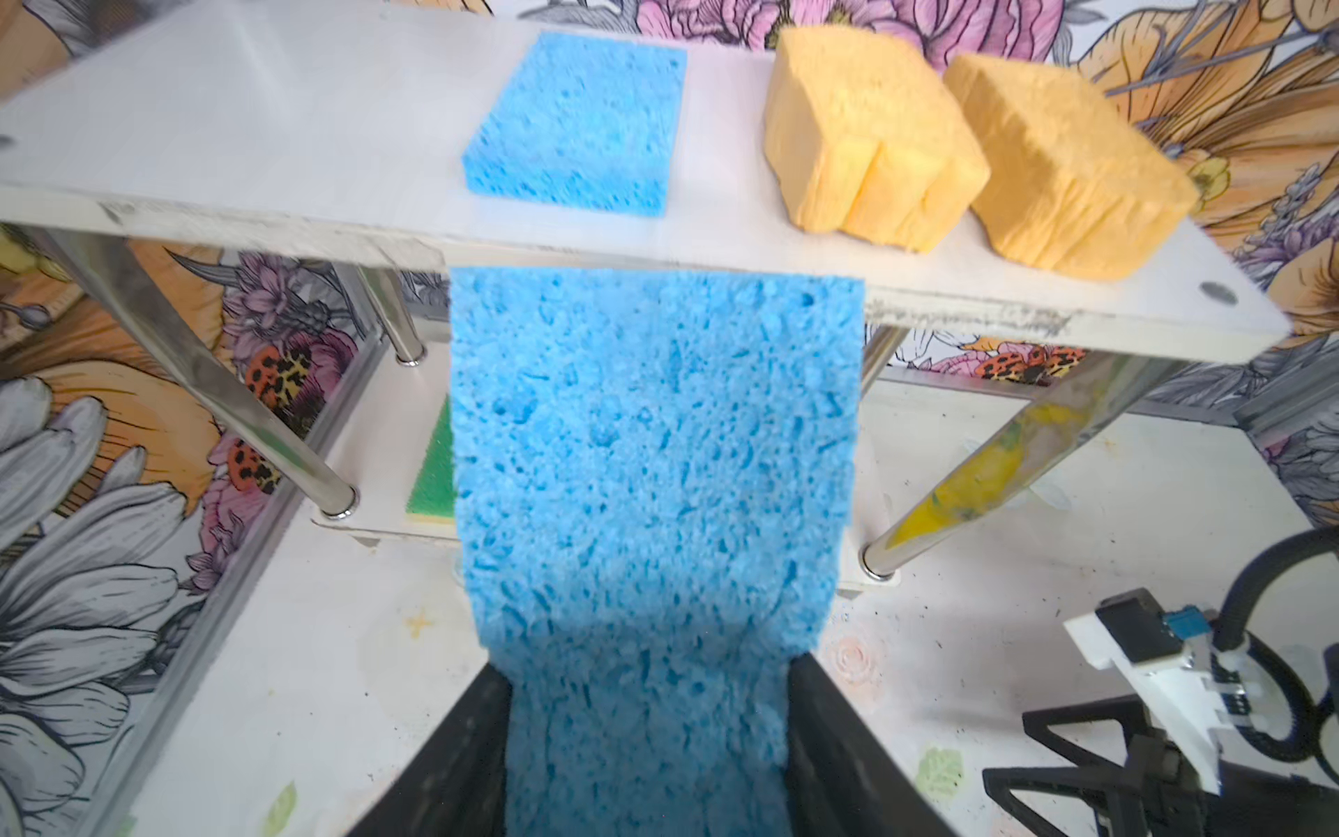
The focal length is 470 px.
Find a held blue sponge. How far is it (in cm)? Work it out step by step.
Position in the image: (653, 448)
Opposite edges: (463, 551), (840, 551)
Apparent span = 840 - 463 = 377 px
True span: about 6.5 cm
Distance from the camera = focal length * true span / apparent span = 470 * 6.5 / 377 = 8.1 cm
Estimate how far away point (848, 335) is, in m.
0.077
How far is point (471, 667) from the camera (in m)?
0.394
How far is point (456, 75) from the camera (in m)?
0.233
